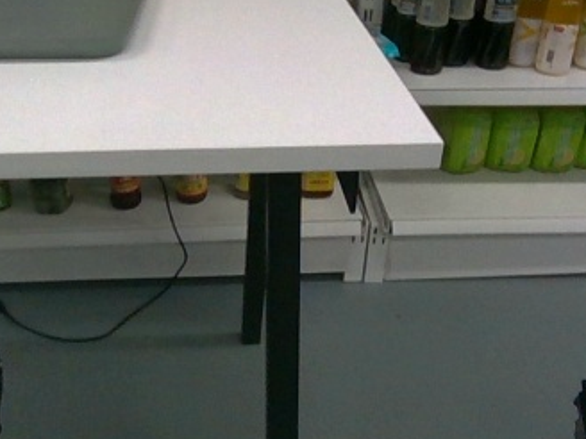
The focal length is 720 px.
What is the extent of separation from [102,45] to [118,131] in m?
0.147

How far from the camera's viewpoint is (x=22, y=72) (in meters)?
0.587

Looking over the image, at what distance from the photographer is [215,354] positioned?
1.376m

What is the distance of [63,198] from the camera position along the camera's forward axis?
4.763 feet

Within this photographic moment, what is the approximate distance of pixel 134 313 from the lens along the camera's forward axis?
146.6cm

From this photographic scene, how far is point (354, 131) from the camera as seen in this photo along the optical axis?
1.701 feet

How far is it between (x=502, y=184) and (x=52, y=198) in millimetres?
976

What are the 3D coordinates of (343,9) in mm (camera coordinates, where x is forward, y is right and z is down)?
(764, 53, -225)

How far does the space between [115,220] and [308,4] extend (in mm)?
810

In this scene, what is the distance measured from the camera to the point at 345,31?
702 millimetres

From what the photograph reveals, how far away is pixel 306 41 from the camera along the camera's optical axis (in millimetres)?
673

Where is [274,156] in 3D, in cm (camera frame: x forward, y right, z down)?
(49.4, -1.4, -4.4)

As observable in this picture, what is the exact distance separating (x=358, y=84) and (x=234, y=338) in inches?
35.93

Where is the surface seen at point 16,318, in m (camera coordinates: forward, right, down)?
(1.428, -0.565, 0.204)

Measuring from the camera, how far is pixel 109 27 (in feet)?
2.239

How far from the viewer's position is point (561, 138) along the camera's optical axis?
1637 mm
